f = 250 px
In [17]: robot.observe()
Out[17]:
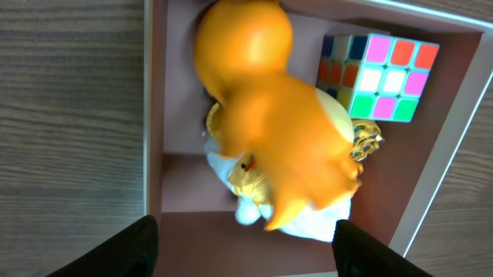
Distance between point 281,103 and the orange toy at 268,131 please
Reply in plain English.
Roughly 1.8 centimeters.
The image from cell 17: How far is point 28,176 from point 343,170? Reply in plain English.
It comes to 24.0 centimeters.
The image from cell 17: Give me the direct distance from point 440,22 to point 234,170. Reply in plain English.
It comes to 15.3 centimeters.
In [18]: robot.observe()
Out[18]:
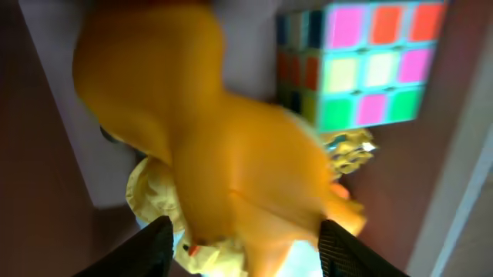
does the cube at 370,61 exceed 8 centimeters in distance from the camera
yes
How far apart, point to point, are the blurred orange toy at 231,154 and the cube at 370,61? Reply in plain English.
I'd say 7.3 centimeters.
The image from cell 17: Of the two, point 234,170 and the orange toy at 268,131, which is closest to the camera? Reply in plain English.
The orange toy at 268,131, it seems.
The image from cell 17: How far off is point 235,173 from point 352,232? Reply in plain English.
Just about 11.2 centimeters.
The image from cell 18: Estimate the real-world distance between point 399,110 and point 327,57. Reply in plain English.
Approximately 5.1 centimeters.
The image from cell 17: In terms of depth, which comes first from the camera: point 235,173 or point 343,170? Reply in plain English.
Looks like point 343,170.
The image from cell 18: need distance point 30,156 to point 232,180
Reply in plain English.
Best guess: 9.2 centimeters.
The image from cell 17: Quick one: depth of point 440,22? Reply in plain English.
I'd say 13.7 centimeters.
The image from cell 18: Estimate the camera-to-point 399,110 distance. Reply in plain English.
Roughly 12.4 centimeters from the viewpoint.
